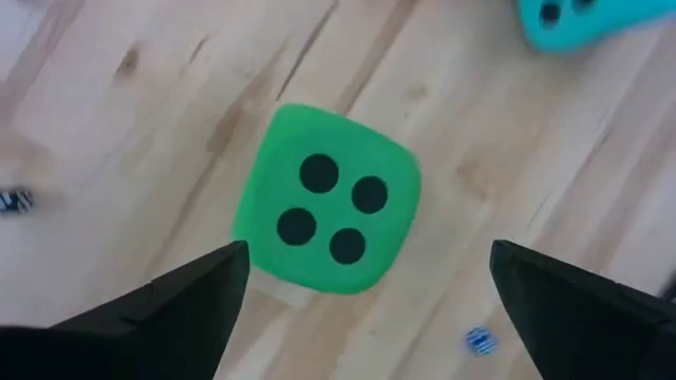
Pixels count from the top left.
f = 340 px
[request] To reach the green die at (x=332, y=195), which way would the tiny black die at (x=15, y=196) need to slide across the image, right or left?
[reply] right
[request] Does the width of the green die at (x=332, y=195) fall short of 0.1 meters?
[reply] yes
